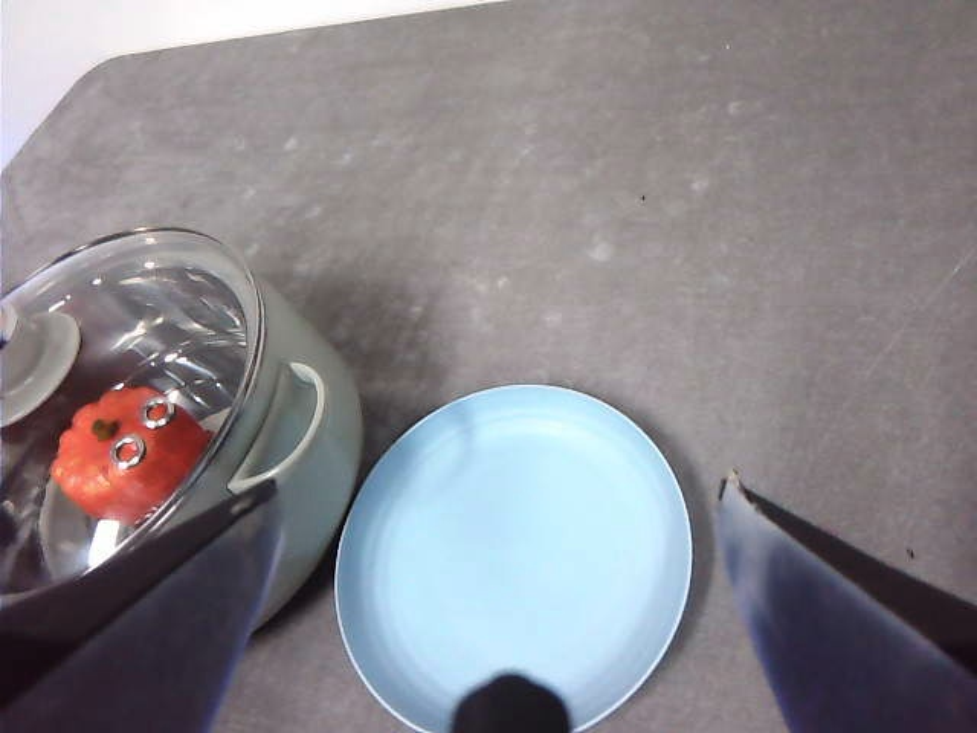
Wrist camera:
By my estimate, the blue plate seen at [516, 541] is forty centimetres from the camera.
Counting only the direction the gripper points, the pumpkin is ahead of the jaw tips by twenty-three centimetres.
For the fingers to line up with the blue plate, the hand should shift one centimetre right.
To line the gripper up with the pumpkin, it needs to move twenty centimetres left.
